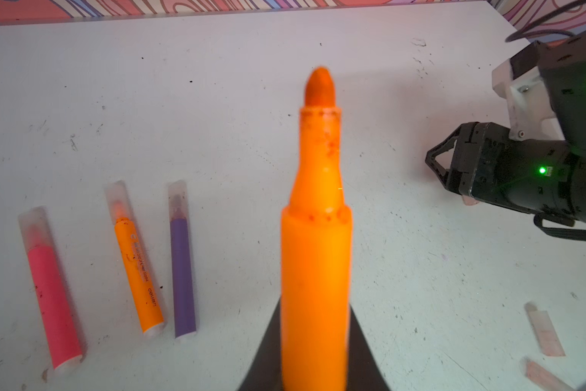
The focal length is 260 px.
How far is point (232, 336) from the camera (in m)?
0.217
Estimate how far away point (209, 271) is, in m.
0.238
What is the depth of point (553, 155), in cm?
19.7
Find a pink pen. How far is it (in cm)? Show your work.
Location: (49, 295)
Opposite edges: (31, 209), (69, 369)
Apparent span = sqrt((69 - 31)^2 + (369 - 209)^2) = 164 px
Real span: about 13.4 cm
Depth = focal length * real span / apparent span = 260 * 13.4 / 164 = 21.2 cm
